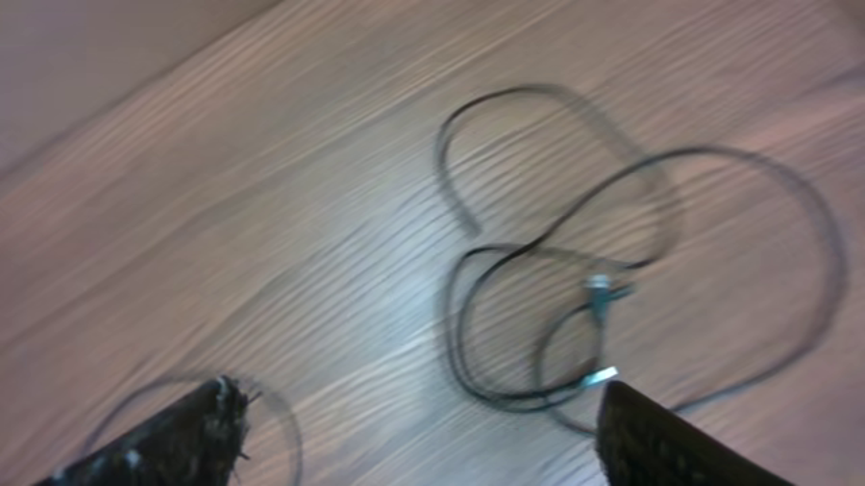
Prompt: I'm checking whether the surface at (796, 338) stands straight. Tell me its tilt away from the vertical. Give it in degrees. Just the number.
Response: 90

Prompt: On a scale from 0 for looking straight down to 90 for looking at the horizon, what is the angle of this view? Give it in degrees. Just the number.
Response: 6

